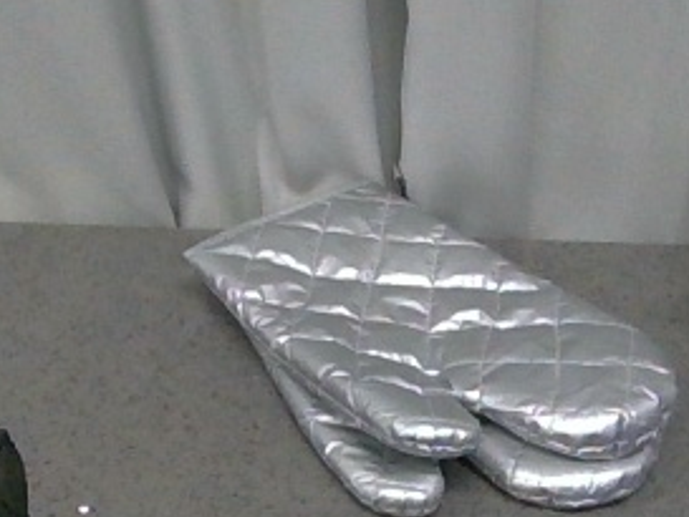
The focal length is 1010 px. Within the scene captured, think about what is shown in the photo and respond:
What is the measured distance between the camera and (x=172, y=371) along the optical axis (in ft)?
1.853

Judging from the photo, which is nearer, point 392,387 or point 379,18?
point 392,387

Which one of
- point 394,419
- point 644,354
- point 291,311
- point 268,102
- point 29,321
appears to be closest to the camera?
point 394,419

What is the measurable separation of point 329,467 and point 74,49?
31.1 cm

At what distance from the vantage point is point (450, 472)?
1.651 feet

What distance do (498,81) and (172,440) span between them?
0.948 ft

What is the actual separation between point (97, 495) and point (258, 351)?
0.121 m

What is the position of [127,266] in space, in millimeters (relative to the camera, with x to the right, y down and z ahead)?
(-142, 5, 660)

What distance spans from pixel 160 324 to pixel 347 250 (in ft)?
0.395

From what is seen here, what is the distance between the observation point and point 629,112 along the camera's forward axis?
64.5cm

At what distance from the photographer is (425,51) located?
0.602 m

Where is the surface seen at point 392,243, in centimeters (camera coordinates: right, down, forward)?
(2.9, -0.9, 61.3)

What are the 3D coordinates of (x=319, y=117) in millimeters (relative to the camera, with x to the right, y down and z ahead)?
(-16, -89, 641)

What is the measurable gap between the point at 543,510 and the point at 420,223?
21.0 centimetres

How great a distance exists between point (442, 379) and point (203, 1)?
0.284m

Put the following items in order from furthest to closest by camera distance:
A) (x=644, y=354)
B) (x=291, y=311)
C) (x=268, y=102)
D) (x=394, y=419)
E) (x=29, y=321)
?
(x=268, y=102)
(x=29, y=321)
(x=291, y=311)
(x=644, y=354)
(x=394, y=419)

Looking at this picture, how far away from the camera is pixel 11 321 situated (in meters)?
0.602

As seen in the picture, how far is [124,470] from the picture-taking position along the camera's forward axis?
19.62 inches

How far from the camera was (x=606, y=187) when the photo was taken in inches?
26.75

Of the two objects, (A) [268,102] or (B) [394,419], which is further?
(A) [268,102]

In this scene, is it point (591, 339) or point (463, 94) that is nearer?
point (591, 339)

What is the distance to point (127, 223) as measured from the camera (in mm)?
699

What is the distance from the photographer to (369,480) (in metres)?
0.475
